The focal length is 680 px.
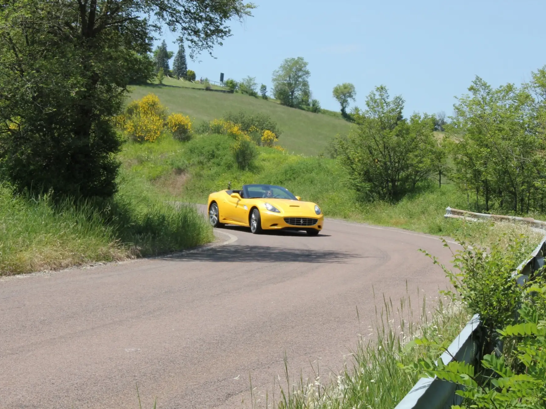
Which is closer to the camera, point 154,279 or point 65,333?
point 65,333

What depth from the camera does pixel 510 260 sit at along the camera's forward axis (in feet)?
16.4

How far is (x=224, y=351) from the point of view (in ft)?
18.6

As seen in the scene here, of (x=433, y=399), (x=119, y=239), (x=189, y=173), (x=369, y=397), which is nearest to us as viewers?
(x=433, y=399)

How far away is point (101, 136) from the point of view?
1422 centimetres

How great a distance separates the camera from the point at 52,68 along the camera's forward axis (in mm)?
12817

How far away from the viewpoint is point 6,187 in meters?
13.1

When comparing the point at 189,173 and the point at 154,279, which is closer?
the point at 154,279

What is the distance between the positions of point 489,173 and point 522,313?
24650mm

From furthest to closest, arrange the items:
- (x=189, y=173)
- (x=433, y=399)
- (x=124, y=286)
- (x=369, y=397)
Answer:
1. (x=189, y=173)
2. (x=124, y=286)
3. (x=369, y=397)
4. (x=433, y=399)

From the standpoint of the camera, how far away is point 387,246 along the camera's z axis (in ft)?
53.7

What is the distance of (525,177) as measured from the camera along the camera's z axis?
26.7m

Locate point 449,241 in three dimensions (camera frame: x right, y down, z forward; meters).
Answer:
(5.19, 1.08, 20.17)

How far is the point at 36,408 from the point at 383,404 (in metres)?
2.08

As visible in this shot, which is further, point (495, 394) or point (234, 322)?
point (234, 322)

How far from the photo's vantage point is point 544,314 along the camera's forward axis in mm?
4334

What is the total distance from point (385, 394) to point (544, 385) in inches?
38.9

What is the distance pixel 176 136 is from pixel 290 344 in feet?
159

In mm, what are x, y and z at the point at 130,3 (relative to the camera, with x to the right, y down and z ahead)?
(-3175, -4466, 15119)

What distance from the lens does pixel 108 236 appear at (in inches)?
485

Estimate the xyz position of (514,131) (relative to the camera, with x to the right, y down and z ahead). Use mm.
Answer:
(9617, -2896, 27276)

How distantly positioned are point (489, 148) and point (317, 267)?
17984 mm

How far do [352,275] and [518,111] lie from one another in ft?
67.7
